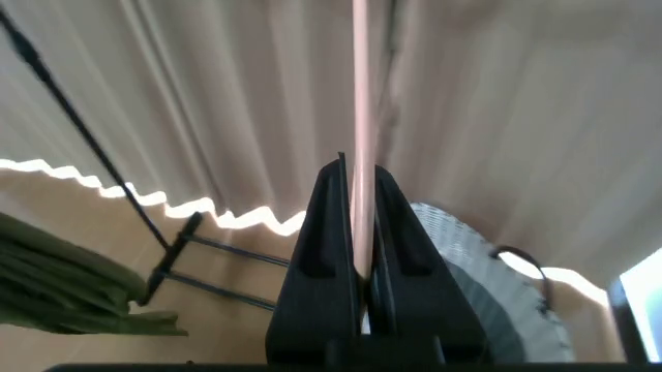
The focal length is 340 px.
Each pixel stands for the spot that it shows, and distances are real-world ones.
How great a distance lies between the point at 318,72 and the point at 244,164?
417 mm

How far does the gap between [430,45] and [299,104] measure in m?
0.320

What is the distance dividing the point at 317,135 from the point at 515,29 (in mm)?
489

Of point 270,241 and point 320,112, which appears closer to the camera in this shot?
point 320,112

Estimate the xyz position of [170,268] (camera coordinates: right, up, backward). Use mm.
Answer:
(-546, -280, -1147)

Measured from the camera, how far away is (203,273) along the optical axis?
3.670 feet

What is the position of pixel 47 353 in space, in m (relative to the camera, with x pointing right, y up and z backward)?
(-0.881, -0.523, -1.036)

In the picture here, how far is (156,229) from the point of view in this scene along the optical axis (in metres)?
1.169

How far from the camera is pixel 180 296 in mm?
1083

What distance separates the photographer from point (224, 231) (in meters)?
1.208

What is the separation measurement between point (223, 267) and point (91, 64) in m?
0.686

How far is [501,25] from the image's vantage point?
0.604 m

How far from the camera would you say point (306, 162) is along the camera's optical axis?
0.976 metres

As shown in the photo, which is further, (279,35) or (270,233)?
(270,233)

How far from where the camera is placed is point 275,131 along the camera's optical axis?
89.2 cm

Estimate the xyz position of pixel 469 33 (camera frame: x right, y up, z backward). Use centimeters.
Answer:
(26.0, 28.6, -62.5)

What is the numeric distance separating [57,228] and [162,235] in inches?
16.76

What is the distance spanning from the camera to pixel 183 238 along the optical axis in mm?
1198

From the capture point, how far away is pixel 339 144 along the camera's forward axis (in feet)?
2.942

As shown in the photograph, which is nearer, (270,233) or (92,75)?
(92,75)

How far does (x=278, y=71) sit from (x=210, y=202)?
66.5 cm
